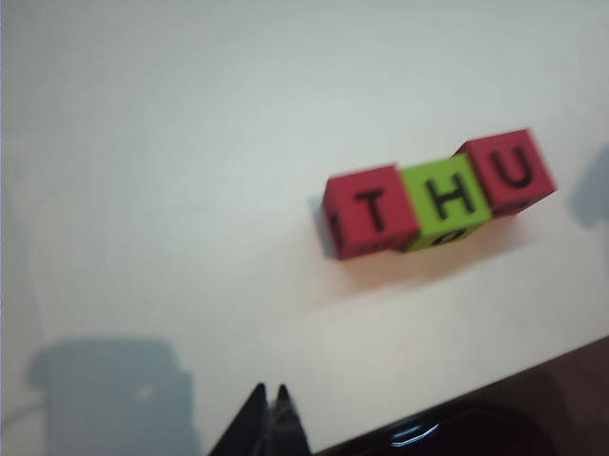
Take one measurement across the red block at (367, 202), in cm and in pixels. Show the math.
True size ~ 5.7 cm
Endpoints: (360, 171), (378, 250)
Size in the image = sqrt((378 - 360)**2 + (250 - 171)**2) = 81 px
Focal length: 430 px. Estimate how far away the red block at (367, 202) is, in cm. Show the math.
Distance from the camera = focal length * true size / size in the image = 430 * 5.7 / 81 = 30.3 cm
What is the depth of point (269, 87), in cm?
37.2
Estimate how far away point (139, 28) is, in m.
0.38
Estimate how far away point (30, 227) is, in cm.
32.1
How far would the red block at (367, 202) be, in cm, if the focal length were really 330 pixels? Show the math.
Distance from the camera = focal length * true size / size in the image = 330 * 5.7 / 81 = 23.2 cm
